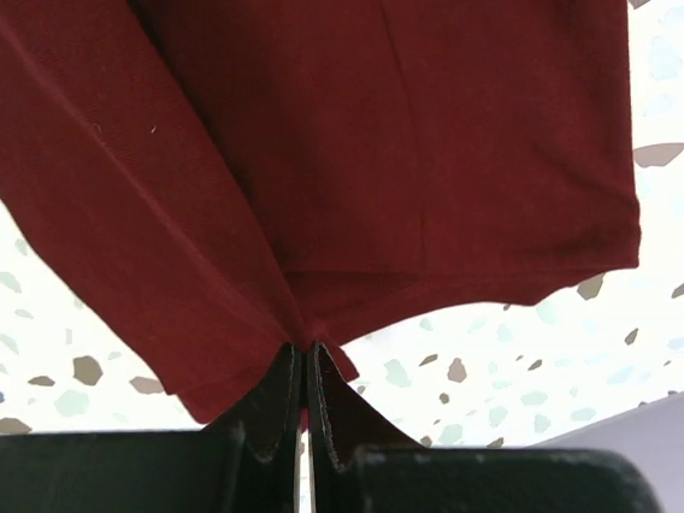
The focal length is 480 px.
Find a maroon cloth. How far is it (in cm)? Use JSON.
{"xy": [246, 175], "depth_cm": 20.4}
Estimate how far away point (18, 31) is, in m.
0.16
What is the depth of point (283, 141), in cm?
19.7
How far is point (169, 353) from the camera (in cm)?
25.0
